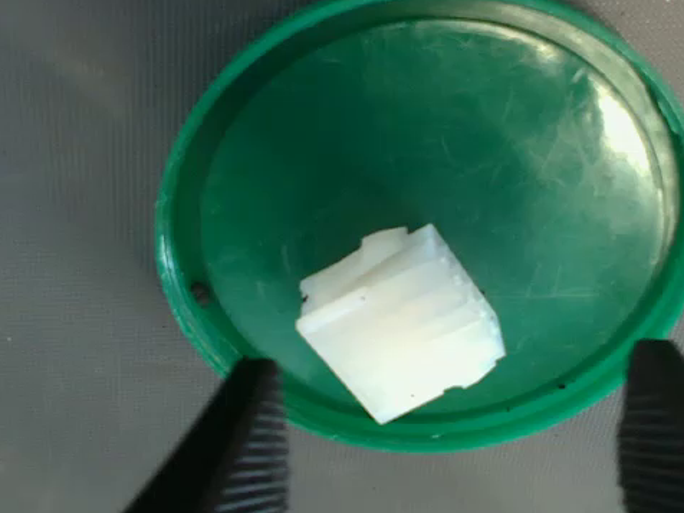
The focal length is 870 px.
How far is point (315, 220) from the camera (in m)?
0.141
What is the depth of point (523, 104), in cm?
13.3
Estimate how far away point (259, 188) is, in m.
0.138
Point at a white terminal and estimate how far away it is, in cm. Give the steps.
Pixel: (398, 319)
Opposite edges: (333, 370), (469, 276)
Apparent span = √((469 − 333)² + (370 − 276)²) = 165 px
Actual span ≈ 2.8 cm
Distance = focal length × actual span ÷ apparent span = 870 × 2.8 ÷ 165 = 14.8 cm
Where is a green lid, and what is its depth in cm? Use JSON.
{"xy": [469, 105], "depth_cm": 13.4}
